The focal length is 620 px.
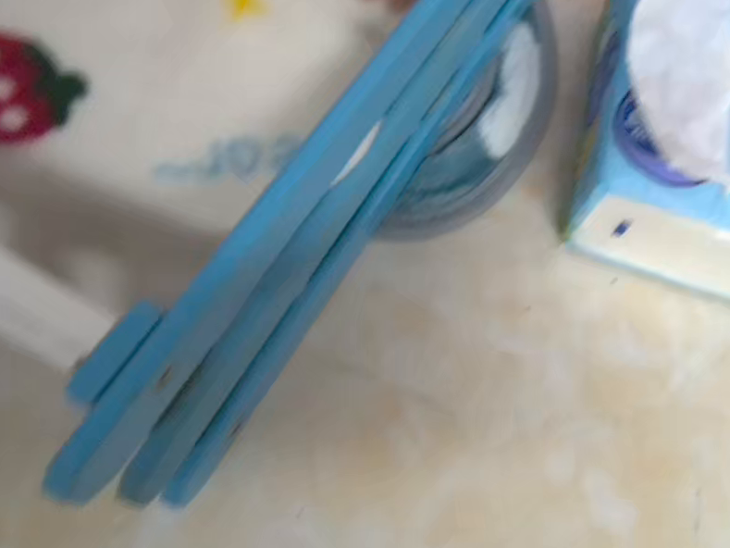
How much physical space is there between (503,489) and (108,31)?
183 millimetres

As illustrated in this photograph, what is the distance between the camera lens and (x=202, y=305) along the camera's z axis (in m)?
0.146

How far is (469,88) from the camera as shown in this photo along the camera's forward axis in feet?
0.899

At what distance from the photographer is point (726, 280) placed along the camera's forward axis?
0.233 meters

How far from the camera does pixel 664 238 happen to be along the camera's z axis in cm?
22.2

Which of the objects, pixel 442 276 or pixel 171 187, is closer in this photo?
pixel 171 187

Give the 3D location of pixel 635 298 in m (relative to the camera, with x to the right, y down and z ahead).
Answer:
(0.118, 0.010, 0.255)

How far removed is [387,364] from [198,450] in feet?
0.222

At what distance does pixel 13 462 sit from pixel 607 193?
20.7cm

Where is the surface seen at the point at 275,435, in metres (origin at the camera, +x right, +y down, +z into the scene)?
(-0.027, 0.052, 0.237)

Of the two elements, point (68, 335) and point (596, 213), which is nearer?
point (68, 335)

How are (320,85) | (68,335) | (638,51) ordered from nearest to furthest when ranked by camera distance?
(68,335) < (320,85) < (638,51)

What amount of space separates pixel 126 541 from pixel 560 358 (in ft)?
0.511

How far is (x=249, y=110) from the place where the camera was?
0.184m

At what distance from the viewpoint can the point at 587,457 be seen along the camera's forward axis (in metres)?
0.233

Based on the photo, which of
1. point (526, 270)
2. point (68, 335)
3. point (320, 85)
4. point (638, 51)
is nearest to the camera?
point (68, 335)

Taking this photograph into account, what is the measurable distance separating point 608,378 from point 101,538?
17.9cm

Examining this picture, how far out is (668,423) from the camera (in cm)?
23.8

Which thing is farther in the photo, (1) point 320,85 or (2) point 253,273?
(1) point 320,85

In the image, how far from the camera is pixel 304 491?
0.231 meters

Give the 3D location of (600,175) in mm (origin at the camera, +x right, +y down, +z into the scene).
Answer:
(86, -34, 215)

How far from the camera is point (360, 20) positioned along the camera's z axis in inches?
7.34

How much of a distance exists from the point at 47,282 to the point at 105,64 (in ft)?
0.233
